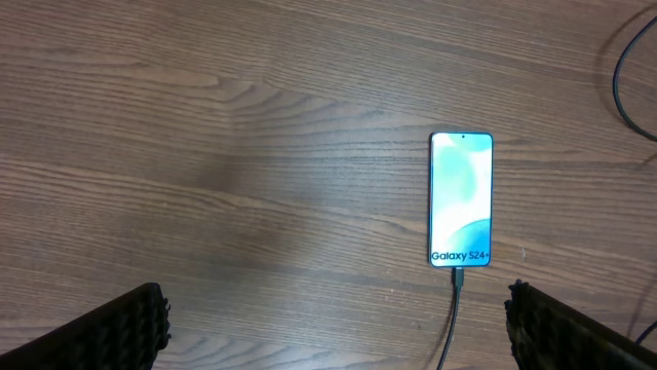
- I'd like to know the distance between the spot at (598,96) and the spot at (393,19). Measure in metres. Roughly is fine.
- My estimate is 0.28 m.
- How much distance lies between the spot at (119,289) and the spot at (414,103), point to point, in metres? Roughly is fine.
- I'd say 0.39 m.
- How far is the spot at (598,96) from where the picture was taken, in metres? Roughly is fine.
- The camera is 0.41 m from the spot at (598,96).
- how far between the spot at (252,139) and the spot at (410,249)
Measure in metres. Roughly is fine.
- About 0.22 m, straight-line.
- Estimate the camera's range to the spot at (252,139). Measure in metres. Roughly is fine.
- About 0.37 m.
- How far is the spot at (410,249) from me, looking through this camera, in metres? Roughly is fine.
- The spot at (410,249) sits about 0.39 m away.
